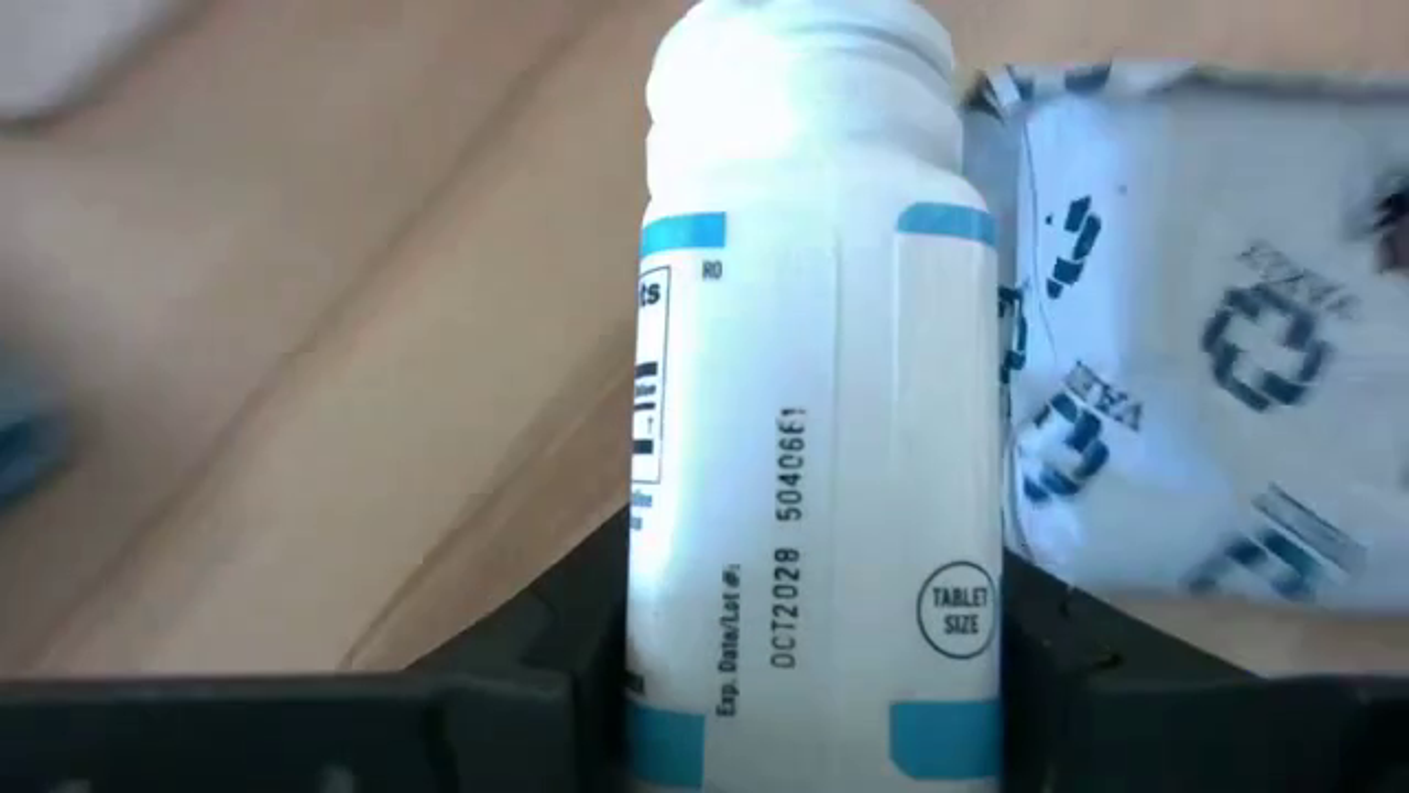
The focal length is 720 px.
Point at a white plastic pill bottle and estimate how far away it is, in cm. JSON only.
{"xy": [820, 538], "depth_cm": 6.5}
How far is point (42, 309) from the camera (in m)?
0.186
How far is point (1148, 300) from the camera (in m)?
0.147
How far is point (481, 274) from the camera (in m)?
0.190
